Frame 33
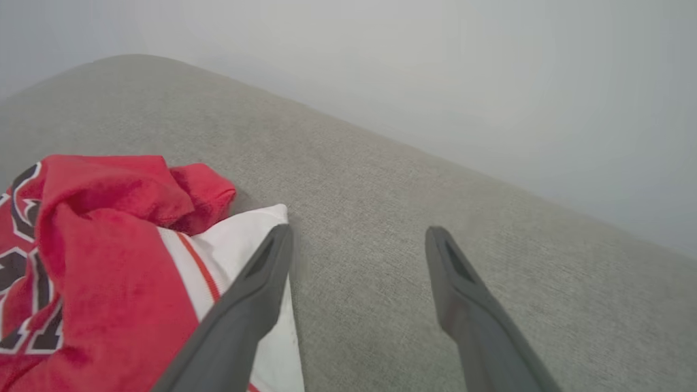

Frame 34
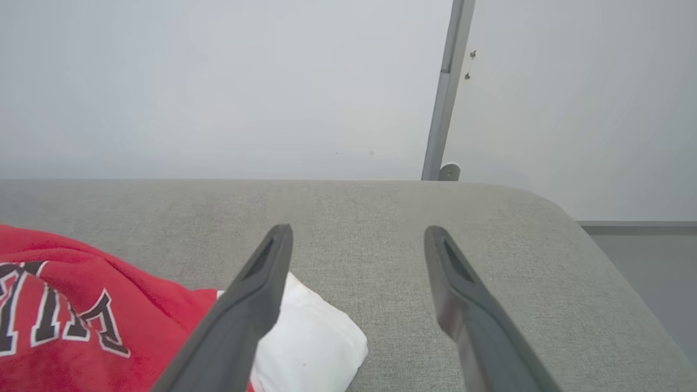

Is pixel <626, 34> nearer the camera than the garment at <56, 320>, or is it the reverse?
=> The garment at <56, 320> is closest.
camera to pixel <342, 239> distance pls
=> About 0.347 m.
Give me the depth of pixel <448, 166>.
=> Maybe 0.695 m.
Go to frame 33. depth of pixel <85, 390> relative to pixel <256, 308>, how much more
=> That's about 0.045 m.
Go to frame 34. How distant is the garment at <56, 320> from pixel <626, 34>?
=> Close to 0.835 m.
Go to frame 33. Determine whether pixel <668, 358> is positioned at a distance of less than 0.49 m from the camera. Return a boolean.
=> true
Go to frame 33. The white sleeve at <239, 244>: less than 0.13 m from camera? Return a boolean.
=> false
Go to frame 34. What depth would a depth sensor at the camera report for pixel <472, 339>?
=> Looks like 0.071 m.
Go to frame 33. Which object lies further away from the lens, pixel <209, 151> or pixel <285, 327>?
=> The more distant is pixel <209, 151>.
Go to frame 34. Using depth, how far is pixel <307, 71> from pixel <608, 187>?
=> It's about 0.734 m.
